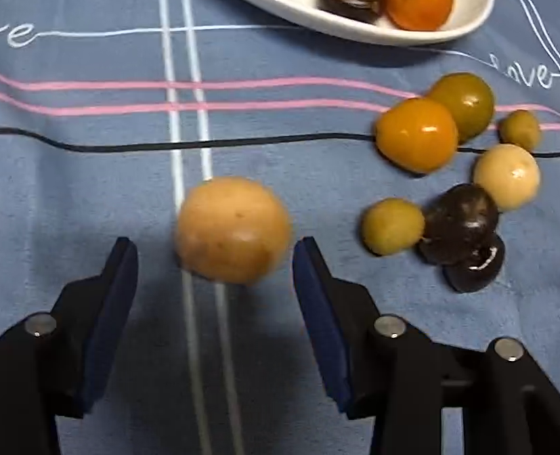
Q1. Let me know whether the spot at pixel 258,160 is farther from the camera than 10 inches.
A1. no

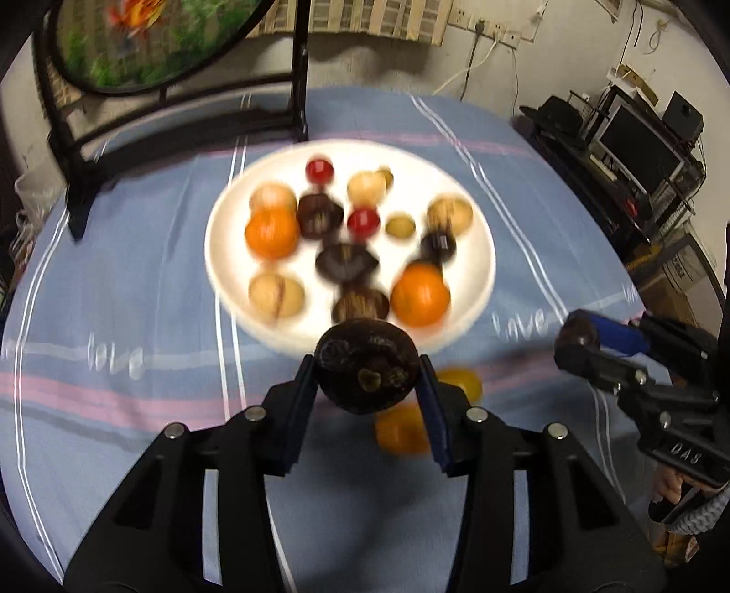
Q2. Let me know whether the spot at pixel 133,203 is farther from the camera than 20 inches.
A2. no

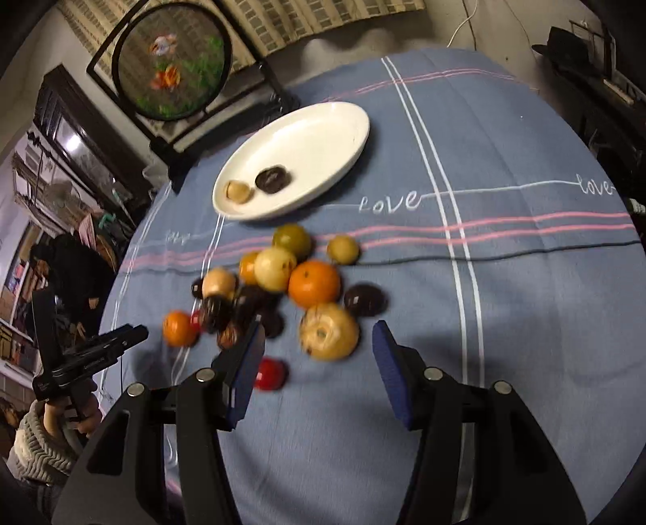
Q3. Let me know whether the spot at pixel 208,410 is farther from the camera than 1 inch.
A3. yes

